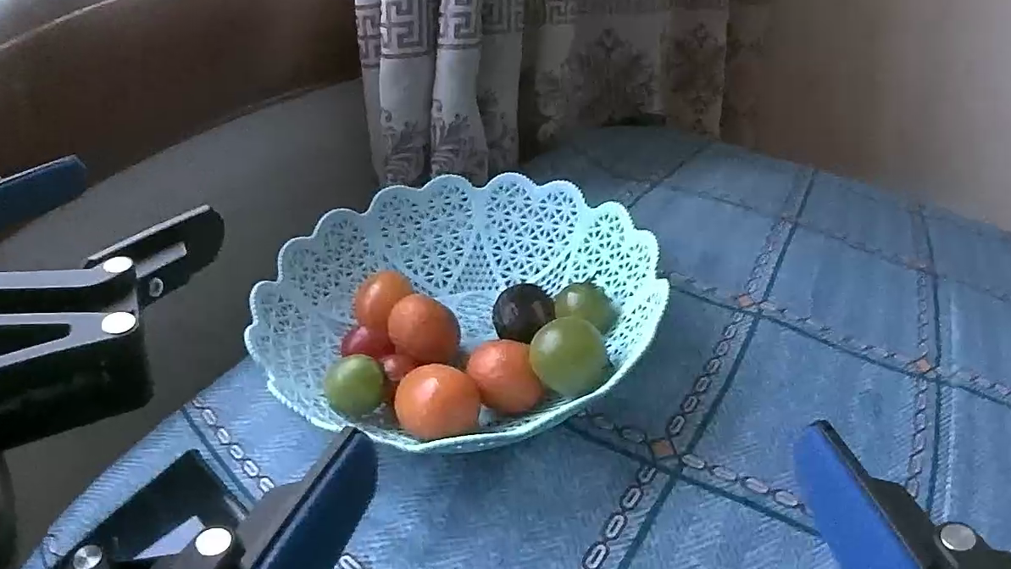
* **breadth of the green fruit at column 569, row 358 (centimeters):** 3.2
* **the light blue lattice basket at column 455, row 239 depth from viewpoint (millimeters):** 340
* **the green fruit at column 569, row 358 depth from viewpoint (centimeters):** 22.0
